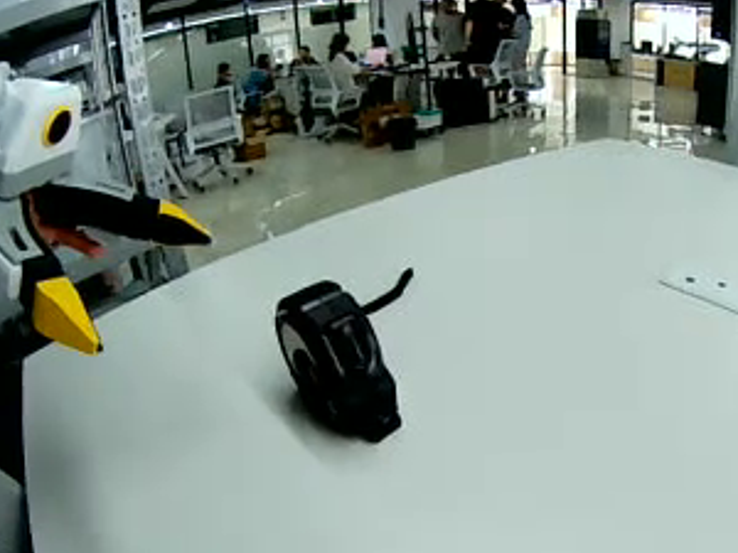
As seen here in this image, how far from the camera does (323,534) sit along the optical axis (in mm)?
262

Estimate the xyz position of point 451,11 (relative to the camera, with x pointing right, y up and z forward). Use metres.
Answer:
(0.788, 3.055, 5.344)

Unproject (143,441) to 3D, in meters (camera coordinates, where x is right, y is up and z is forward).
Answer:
(-0.179, -0.118, 0.362)

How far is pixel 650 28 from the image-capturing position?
4.998 meters

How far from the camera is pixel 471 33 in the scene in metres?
5.106

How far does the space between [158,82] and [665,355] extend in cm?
628.5

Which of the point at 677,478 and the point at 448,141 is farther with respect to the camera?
the point at 448,141

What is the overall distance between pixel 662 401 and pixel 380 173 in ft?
11.857

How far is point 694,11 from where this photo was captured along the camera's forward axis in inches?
182.06

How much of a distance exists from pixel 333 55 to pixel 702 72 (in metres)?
3.954

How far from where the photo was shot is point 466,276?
1.697 ft

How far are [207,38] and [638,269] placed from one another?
6321 millimetres

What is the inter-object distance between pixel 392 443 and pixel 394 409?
24 millimetres

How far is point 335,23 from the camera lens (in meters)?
5.993

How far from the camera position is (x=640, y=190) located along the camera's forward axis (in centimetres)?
71.9

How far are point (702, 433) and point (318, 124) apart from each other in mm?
5437

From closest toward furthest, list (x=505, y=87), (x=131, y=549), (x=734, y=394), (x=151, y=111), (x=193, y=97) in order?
1. (x=131, y=549)
2. (x=734, y=394)
3. (x=151, y=111)
4. (x=193, y=97)
5. (x=505, y=87)

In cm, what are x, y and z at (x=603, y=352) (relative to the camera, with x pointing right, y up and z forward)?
(18.0, -5.7, 36.9)

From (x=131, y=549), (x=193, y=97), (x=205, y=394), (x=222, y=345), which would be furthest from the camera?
(x=193, y=97)

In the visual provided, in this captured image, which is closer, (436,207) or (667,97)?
(436,207)

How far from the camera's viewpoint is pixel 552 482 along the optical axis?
26.5cm

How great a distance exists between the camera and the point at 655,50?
5.029 meters

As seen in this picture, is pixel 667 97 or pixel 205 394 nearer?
pixel 205 394
